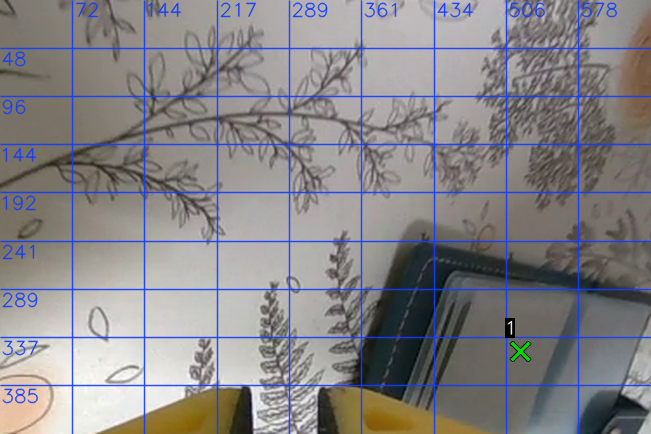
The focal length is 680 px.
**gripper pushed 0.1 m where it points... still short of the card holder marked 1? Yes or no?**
No.

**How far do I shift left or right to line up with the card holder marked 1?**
Right: 0.067 m.

